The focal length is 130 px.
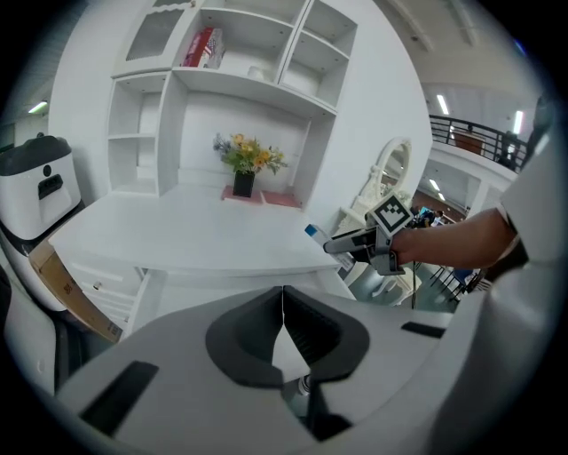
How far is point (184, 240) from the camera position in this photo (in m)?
0.312

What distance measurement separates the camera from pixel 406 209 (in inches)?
7.66

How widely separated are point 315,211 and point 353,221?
0.325 m

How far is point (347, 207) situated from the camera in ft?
3.781

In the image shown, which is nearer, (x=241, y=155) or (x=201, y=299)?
(x=201, y=299)

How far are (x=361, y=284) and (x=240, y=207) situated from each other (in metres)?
1.782

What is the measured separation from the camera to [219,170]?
0.692 m

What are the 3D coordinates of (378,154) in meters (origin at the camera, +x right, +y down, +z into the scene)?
(0.840, -0.617, 0.946)

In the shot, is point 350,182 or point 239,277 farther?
point 350,182

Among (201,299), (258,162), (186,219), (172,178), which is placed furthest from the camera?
(172,178)

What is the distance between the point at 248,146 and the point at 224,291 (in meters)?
0.489

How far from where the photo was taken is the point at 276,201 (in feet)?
2.381

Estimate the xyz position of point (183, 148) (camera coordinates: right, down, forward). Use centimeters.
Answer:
(-53.7, -41.0, 56.9)

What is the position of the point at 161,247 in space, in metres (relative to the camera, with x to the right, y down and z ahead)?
(-0.304, 0.058, 0.264)

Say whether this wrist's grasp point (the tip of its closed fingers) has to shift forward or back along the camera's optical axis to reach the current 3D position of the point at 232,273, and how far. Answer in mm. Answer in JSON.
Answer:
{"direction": "forward", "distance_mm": 181}

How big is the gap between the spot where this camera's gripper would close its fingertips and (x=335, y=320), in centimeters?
5.6

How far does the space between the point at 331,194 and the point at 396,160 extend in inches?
37.62

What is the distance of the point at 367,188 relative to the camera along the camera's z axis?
107.6 cm

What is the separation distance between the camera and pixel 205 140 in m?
0.589

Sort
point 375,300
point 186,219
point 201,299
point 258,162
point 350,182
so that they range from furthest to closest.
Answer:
point 375,300 → point 350,182 → point 258,162 → point 186,219 → point 201,299

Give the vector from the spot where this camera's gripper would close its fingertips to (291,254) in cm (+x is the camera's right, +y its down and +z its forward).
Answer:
(1.9, 3.7, 28.4)

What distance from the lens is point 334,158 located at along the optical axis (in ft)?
2.786

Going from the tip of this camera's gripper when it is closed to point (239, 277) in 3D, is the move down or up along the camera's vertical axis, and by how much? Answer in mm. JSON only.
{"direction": "down", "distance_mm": 120}

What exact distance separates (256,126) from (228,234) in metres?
0.613

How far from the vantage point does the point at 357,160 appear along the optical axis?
0.918 meters

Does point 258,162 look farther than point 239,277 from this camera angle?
Yes

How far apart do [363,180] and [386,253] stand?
1.073 meters
